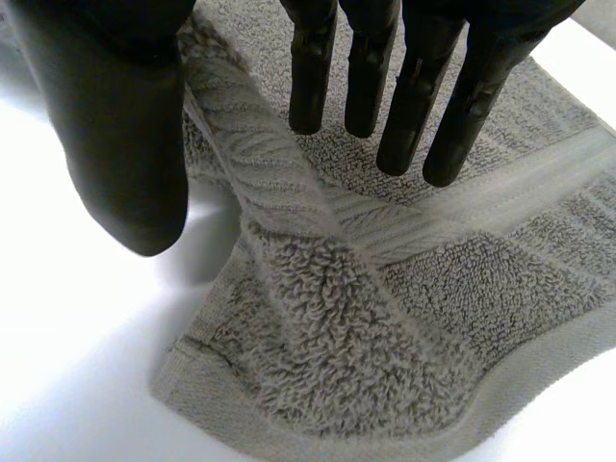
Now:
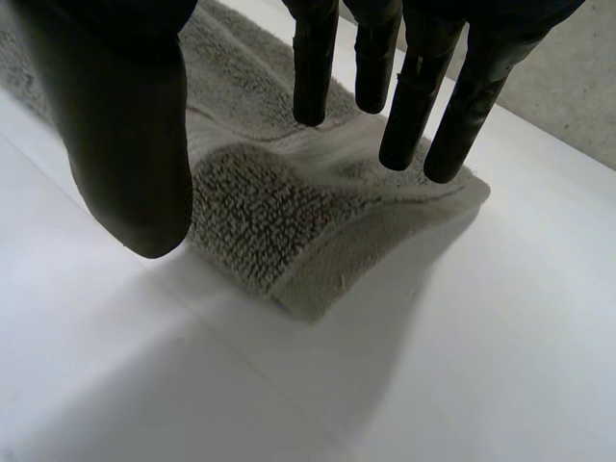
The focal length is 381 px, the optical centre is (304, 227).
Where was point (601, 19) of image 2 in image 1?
out of view
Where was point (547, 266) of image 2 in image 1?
out of view
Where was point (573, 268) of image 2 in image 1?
out of view
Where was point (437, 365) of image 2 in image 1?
out of view
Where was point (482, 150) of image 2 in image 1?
out of view
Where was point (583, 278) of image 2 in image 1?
out of view
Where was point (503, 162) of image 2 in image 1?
out of view
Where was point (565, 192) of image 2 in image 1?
out of view
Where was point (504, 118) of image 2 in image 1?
out of view
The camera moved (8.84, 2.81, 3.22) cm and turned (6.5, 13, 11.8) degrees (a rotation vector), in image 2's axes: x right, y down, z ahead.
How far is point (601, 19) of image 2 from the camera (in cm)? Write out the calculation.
Match in image 1: out of view, so can't triangulate
Estimated depth ~ 43.7 cm
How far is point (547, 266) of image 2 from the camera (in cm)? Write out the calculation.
Match in image 1: out of view, so can't triangulate
Estimated depth ~ 23.0 cm
